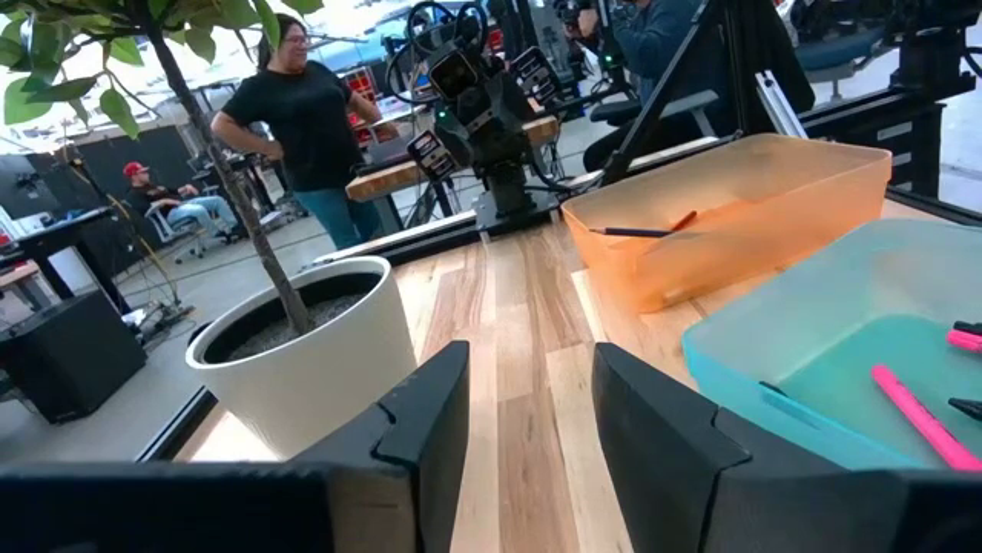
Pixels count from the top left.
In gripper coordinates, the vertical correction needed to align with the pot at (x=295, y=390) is 95 mm down.
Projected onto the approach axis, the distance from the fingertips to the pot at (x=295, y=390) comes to 139 mm.
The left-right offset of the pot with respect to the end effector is 120 mm left.
